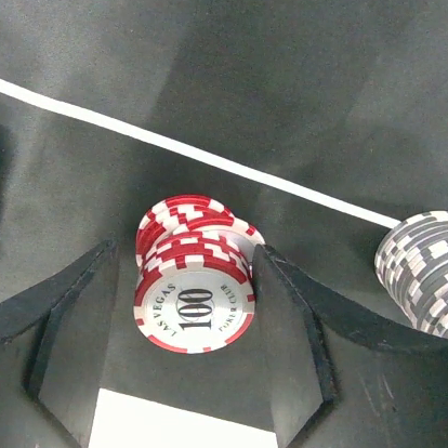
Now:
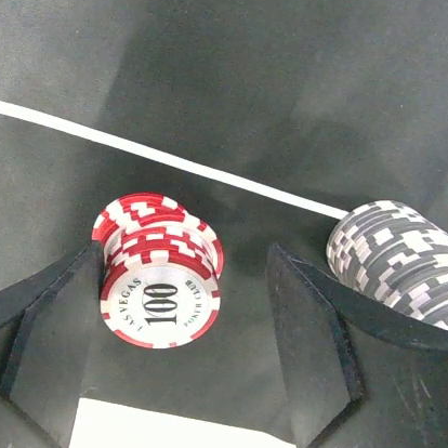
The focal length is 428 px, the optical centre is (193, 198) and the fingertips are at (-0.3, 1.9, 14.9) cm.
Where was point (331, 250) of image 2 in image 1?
[380, 260]
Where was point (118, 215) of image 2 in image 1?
[165, 218]
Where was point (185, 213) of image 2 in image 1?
[233, 217]
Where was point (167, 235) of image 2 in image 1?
[202, 239]
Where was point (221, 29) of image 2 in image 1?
[278, 30]
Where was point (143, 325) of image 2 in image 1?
[177, 330]
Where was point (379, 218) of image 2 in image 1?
[434, 229]
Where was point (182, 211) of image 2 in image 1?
[229, 215]
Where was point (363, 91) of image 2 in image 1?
[424, 96]
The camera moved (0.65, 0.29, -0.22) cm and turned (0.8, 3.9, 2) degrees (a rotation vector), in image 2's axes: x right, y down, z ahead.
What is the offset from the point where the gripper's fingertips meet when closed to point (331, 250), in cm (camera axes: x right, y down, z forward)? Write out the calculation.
Same point in image 1: (380, 260)
Lens distortion: small
Without the rotation = (380, 260) rotated by (-0.8, -3.9, -2) degrees = (349, 258)
Shift in x = 349 − 331 = 18 px
Pixels from centre = 349 − 193 = 156 px
Depth = (focal length × move right − pixels from centre × move ahead) ÷ shift = (428 × 0.65 − 156 × (-0.22)) ÷ 18 = (278.2 − (-34.32)) ÷ 18 = 312.52 ÷ 18 = 17.4 cm
Right of the camera = (x − centre x) × depth ÷ focal length = (331 − 193) × 17.4 ÷ 428 = 5.6 cm
Down from the camera = (y − centre y) × depth ÷ focal length = (250 − 198) × 17.4 ÷ 428 = 2.1 cm
From the fingertips = (right, down, depth) − fingertips = (5.6, 2.1, 17.4) − (-0.3, 1.9, 14.9) = (5.9, 0.2, 2.5) cm
Between the fingers? no
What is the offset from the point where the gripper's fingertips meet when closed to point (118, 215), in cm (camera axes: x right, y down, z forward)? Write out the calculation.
Same point in image 1: (165, 218)
Lens distortion: small
Without the rotation = (165, 218) rotated by (-0.8, -3.9, -2) degrees = (136, 226)
Shift in x = 136 − 118 = 18 px
Pixels from centre = 136 − 193 = -57 px
Depth = (focal length × move right − pixels from centre × move ahead) ÷ shift = (428 × 0.65 − (-57) × (-0.22)) ÷ 18 = (278.2 − 12.54) ÷ 18 = 265.66 ÷ 18 = 14.8 cm
Right of the camera = (x − centre x) × depth ÷ focal length = (118 − 193) × 14.8 ÷ 428 = -2.6 cm
Down from the camera = (y − centre y) × depth ÷ focal length = (215 − 198) × 14.8 ÷ 428 = 0.6 cm
From the fingertips = (right, down, depth) − fingertips = (-2.6, 0.6, 14.8) − (-0.3, 1.9, 14.9) = (-2.3, -1.3, -0.1) cm
Between the fingers? maybe
